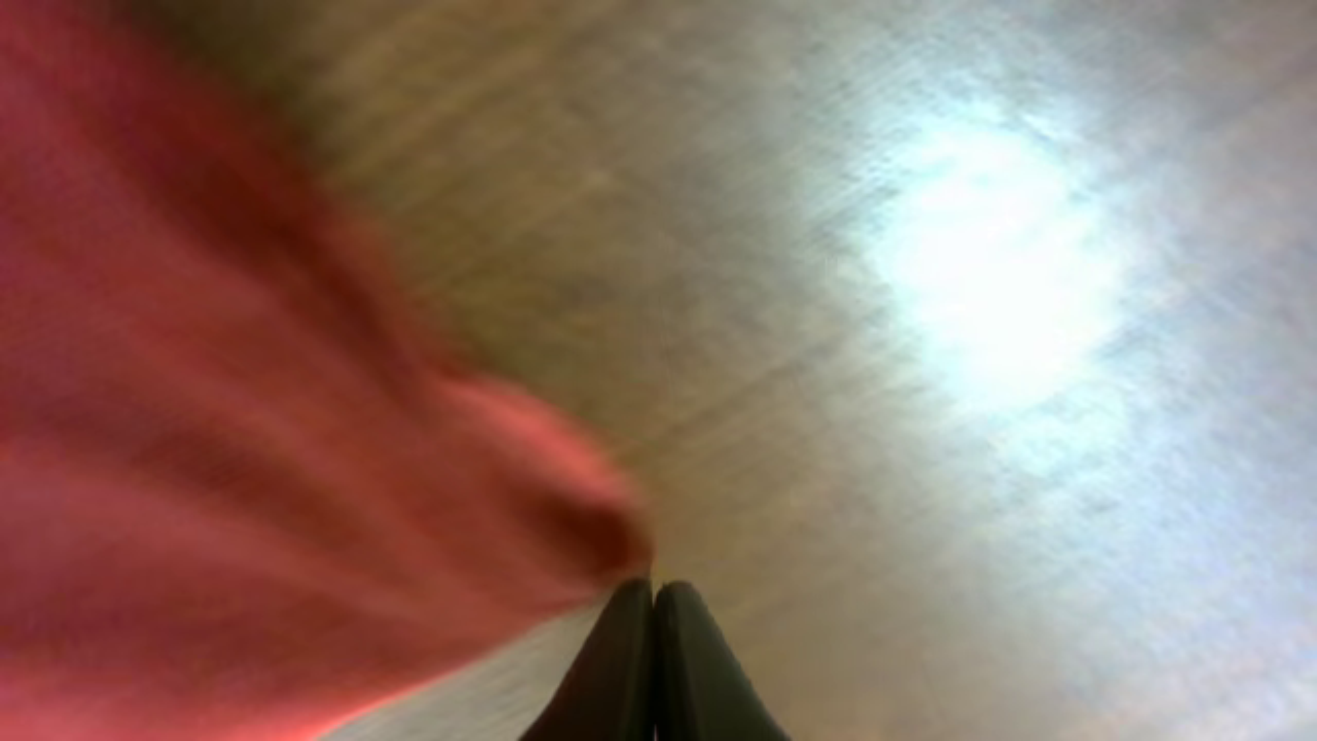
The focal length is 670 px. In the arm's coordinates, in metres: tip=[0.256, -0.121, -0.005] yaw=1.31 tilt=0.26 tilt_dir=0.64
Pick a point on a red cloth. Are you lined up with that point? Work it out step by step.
Red cloth: pixel (303, 513)
Going straight down, the gripper lands at: (643, 580)
Offset right in the image ≈ -0.042 m
Offset up in the image ≈ 0.023 m
Image right, in the arm's axes = (cos(yaw), sin(yaw)) = (cos(1.31), sin(1.31)) = (0.258, 0.966)
Image up, in the arm's axes = (-sin(yaw), cos(yaw)) = (-0.966, 0.258)
Move = offset right · image right + offset up · image up = -0.042 · (0.258, 0.966) + 0.023 · (-0.966, 0.258) = (-0.033, -0.035) m
New position = tip + move = (0.256, -0.121) + (-0.033, -0.035) = (0.223, -0.156) m
Length of the move = √((-0.033)² + (-0.035)²) = 0.048 m
Lined up (within 0.02 m)? 0.048 ≥ 0.02, so no
